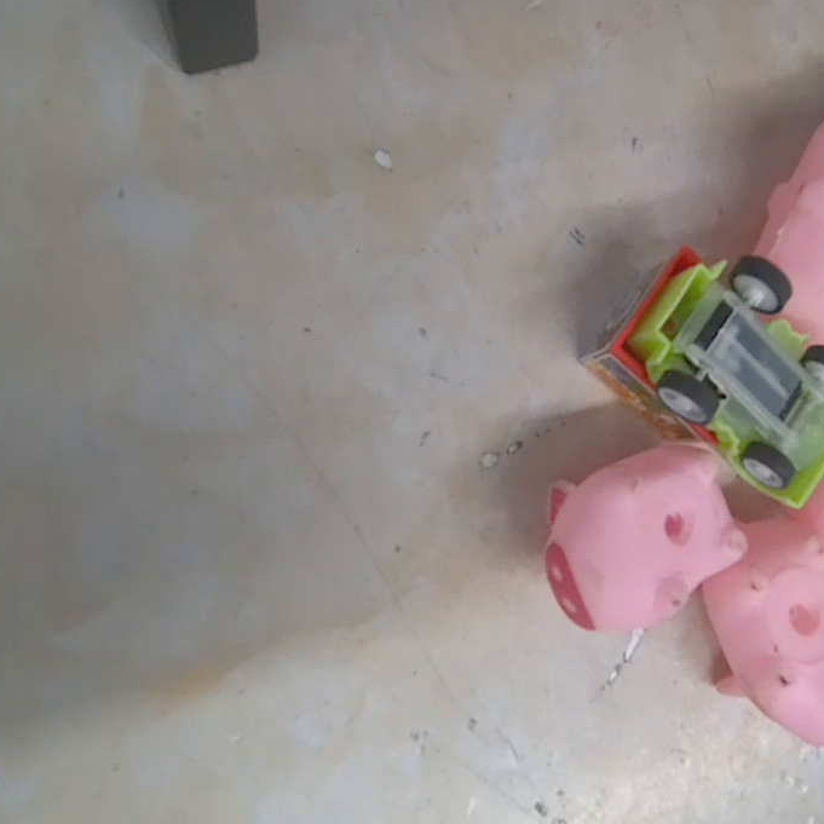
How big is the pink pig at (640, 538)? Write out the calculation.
True size ≈ 2.9 cm
Endpoints: (613, 464), (668, 616)
Size in the image = sqrt((668 - 613)^2 + (616 - 464)^2) = 162 px
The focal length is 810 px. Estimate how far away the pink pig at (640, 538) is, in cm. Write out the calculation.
Distance = focal length * true size / size in the image = 810 * 2.9 / 162 = 14.5 cm
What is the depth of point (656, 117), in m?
0.19
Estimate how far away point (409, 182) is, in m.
0.17
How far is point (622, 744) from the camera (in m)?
0.18
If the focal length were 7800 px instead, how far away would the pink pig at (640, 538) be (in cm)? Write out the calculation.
Distance = focal length * true size / size in the image = 7800 * 2.9 / 162 = 139.6 cm
